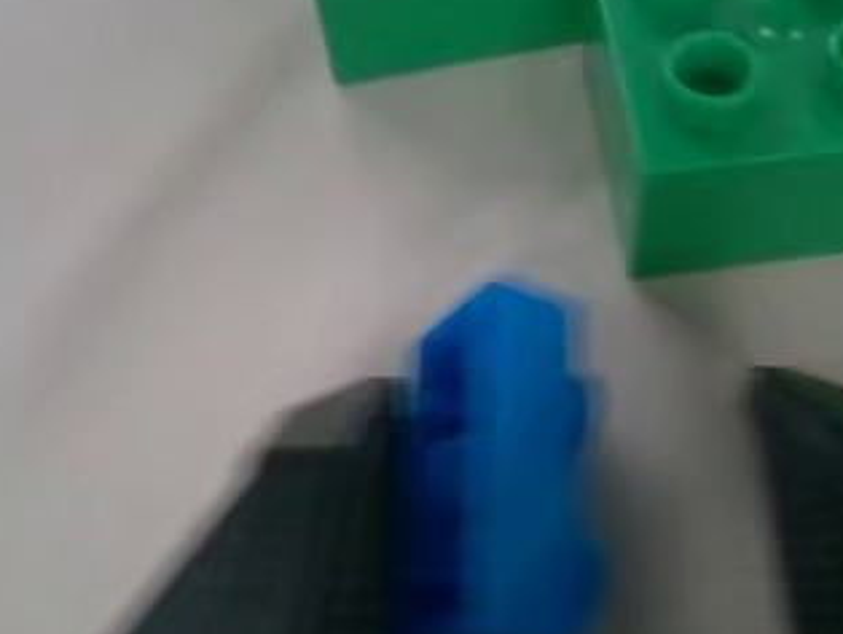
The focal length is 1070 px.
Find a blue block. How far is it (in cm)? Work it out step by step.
Pixel: (500, 568)
Edge pixels: (402, 477), (582, 486)
Size in the image = √((582 - 402)² + (486 - 477)²) = 180 px
Physical size ≈ 1.5 cm
Distance = focal length · physical size / size in the image = 1070 · 1.5 / 180 = 8.9 cm
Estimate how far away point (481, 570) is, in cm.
8.3
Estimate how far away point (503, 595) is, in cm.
8.3
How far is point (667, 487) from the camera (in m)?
0.104
